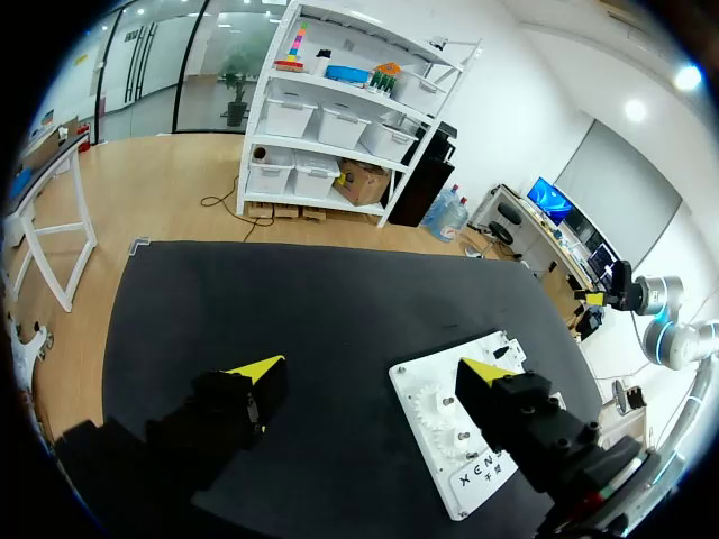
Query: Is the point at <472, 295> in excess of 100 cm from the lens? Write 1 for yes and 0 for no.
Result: 0
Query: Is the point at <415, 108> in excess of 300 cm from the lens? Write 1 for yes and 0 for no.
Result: 0
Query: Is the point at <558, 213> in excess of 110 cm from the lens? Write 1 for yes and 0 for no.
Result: 1
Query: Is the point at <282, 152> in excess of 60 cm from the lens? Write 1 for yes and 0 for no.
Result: 1
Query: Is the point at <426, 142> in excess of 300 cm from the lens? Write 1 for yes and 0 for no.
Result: 0
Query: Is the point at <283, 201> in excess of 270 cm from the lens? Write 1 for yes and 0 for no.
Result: 0
